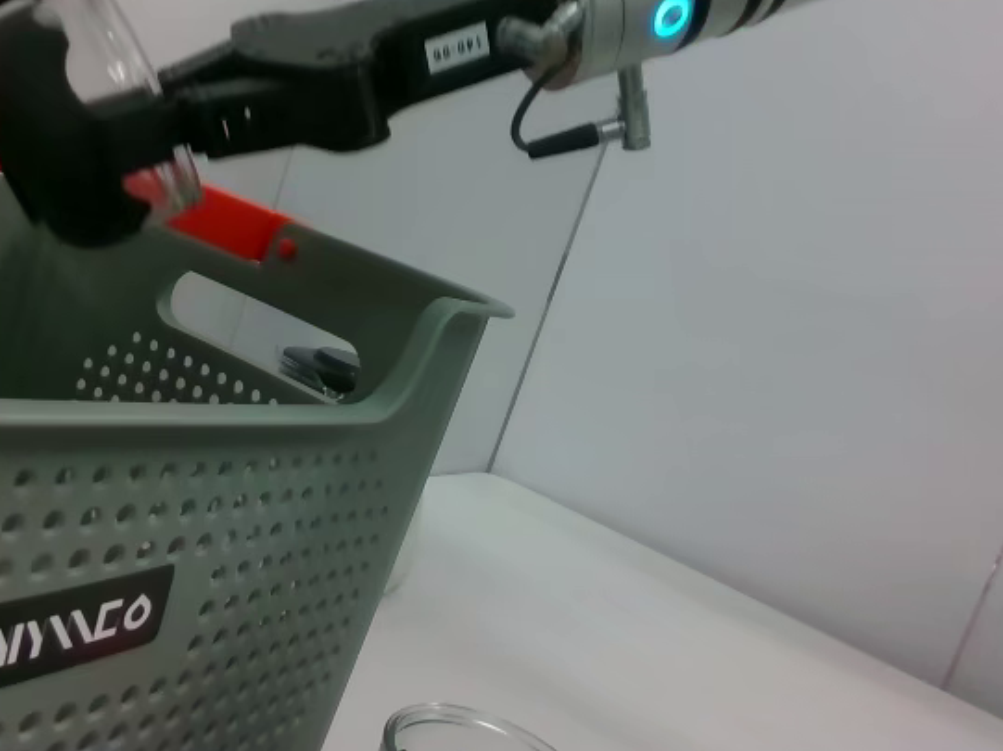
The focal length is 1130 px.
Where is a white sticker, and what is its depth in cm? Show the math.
Location: (447, 50)
Endpoints: (427, 58), (487, 39)
Size in the image = √((487 - 427)² + (58 - 39)²) = 63 px
True size ≈ 2.2 cm
Distance from the camera = focal length × true size / size in the image = 1130 × 2.2 / 63 = 39.5 cm
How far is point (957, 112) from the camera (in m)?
0.839
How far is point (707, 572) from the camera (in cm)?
92.2
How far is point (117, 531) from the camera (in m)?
0.263
